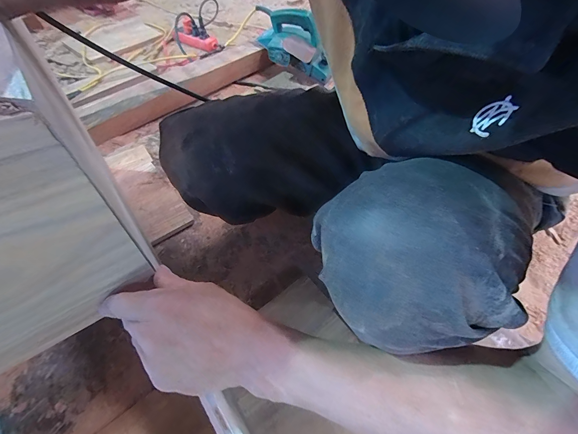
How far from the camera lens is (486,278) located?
0.150 metres

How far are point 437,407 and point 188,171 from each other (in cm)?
29.2

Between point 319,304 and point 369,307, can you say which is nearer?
point 369,307

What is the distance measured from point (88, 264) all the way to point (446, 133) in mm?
286

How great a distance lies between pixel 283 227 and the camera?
61.1cm

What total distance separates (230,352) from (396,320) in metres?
0.136

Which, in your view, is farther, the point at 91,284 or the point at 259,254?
the point at 259,254

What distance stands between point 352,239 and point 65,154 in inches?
6.75

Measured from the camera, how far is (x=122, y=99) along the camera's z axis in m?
0.724

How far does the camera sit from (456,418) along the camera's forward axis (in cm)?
17.5

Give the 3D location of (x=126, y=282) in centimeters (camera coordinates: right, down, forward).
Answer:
(-15.4, 6.2, 26.8)

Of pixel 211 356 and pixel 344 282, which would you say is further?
pixel 211 356

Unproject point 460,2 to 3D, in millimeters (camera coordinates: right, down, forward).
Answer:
(102, -127, 164)

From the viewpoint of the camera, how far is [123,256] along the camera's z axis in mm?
241

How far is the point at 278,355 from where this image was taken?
22.3cm

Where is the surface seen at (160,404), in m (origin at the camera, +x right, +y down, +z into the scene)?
(-0.187, 0.273, 0.413)

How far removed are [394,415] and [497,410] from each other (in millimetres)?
61

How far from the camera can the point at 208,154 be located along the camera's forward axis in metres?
0.301

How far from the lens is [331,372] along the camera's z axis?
212 millimetres

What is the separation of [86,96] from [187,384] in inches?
31.65

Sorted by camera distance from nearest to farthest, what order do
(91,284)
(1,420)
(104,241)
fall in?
(104,241)
(91,284)
(1,420)

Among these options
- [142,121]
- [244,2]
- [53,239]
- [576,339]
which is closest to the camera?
[576,339]

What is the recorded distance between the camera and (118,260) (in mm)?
241
